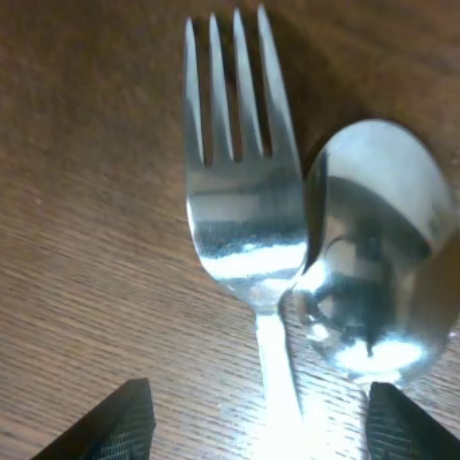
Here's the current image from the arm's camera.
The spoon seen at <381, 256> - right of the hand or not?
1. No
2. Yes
2.

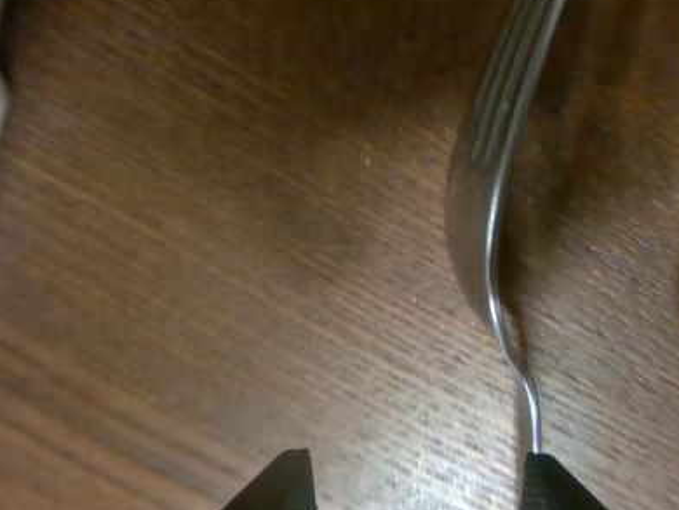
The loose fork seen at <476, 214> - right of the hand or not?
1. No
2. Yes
2.

